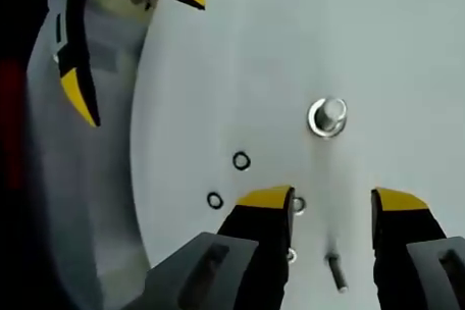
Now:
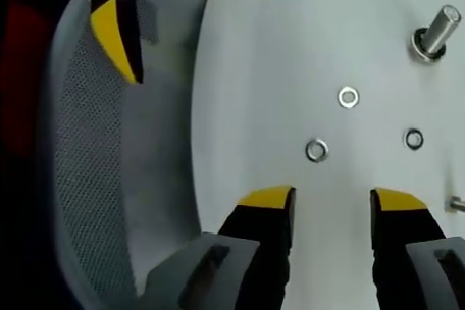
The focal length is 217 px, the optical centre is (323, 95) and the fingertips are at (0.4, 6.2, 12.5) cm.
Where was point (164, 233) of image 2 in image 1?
[118, 232]
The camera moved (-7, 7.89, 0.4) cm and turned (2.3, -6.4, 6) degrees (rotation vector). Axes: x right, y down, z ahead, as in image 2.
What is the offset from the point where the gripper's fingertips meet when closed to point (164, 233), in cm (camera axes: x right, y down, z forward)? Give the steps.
In image 1: (118, 232)
Lens distortion: too large to triangulate
Depth ≈ 14.2 cm
Right of the camera ≈ -16.3 cm
Down from the camera ≈ 14.1 cm
From the fingertips = (right, down, depth) - fingertips = (-16.3, 14.1, 14.2) - (0.4, 6.2, 12.5) = (-16.7, 7.9, 1.7) cm
Would the fingertips close on that exact spot? no
